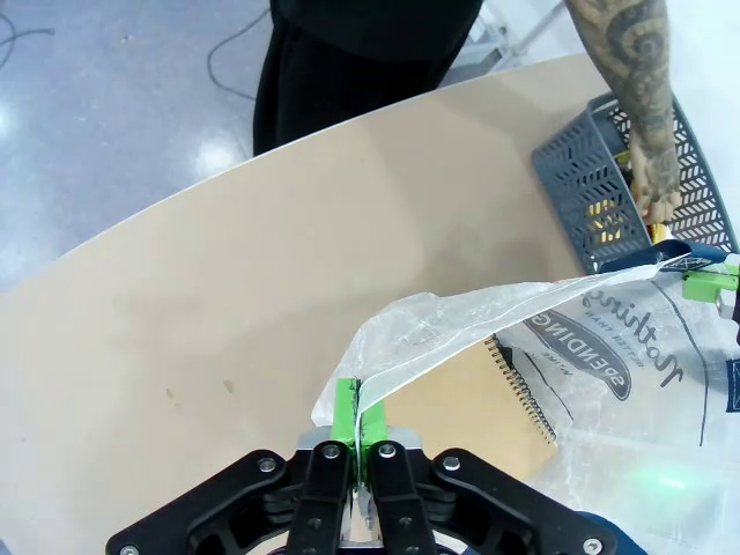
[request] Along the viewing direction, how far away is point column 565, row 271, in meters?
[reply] 0.443 meters.
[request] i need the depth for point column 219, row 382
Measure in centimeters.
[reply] 36.4 centimeters.
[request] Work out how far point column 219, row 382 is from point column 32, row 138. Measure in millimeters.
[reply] 740 millimeters.
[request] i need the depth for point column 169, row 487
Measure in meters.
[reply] 0.341 meters.
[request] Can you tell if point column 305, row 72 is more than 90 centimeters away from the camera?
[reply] No.
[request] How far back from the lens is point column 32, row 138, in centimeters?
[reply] 64.6 centimeters.
